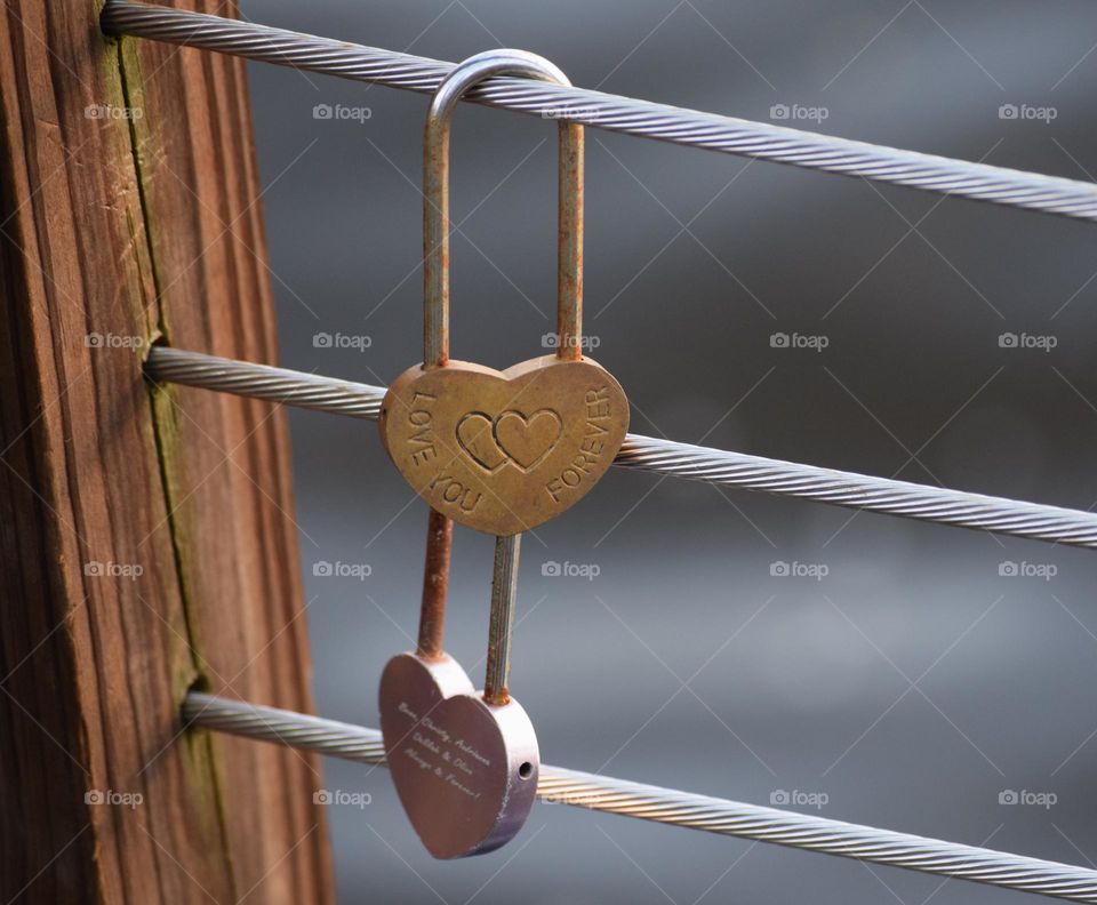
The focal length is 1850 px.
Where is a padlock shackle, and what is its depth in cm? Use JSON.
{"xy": [441, 205], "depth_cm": 38.0}
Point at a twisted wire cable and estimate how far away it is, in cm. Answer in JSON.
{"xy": [266, 383], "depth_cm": 43.5}
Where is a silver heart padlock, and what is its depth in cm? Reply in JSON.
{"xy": [458, 722], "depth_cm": 42.7}
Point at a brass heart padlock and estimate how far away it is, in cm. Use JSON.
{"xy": [517, 407], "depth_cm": 39.0}
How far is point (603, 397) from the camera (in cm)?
39.1
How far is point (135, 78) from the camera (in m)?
0.430
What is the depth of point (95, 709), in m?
0.448
